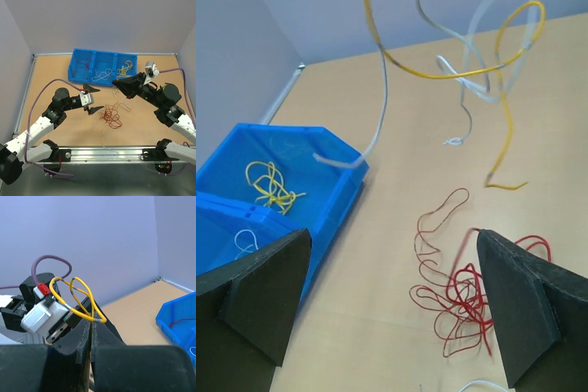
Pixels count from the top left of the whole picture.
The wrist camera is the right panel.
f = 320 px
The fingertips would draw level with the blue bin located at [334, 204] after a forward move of 0.20 meters.
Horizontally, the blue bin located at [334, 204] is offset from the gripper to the left.
